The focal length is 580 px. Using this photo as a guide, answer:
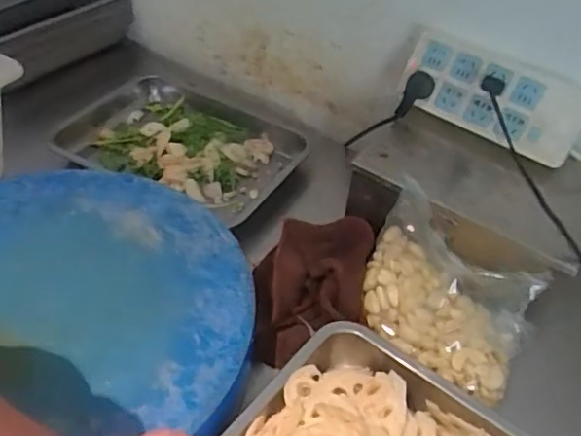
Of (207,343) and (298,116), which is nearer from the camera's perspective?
(207,343)

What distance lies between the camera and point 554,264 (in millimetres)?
611

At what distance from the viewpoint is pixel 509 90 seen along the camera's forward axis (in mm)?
702

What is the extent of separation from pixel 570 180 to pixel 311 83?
0.456 metres

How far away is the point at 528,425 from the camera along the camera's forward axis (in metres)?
0.675

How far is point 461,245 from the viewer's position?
67.4cm

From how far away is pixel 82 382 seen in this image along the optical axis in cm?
54.2

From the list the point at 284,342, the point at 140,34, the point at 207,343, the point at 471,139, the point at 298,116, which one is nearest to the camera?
the point at 207,343

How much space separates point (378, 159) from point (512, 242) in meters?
0.189

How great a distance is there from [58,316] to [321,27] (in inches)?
23.79

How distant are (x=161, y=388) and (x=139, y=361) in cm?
3.9

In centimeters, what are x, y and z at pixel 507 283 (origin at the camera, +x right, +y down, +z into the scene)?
(21.2, 6.4, 56.2)

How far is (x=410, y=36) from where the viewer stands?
82.7 centimetres

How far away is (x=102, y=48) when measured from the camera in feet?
3.690

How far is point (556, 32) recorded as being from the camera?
78.7 cm

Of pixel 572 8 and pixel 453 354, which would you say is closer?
pixel 453 354

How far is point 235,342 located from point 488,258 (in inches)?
11.93

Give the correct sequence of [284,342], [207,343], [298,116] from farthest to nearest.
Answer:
[298,116] → [284,342] → [207,343]

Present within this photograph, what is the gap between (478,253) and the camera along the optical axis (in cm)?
66.5

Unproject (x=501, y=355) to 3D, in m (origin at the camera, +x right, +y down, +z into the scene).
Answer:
(0.225, 0.147, 0.615)

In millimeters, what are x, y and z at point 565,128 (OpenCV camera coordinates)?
(326, -105, 683)

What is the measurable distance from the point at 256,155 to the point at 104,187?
0.878ft

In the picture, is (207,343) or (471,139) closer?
(207,343)
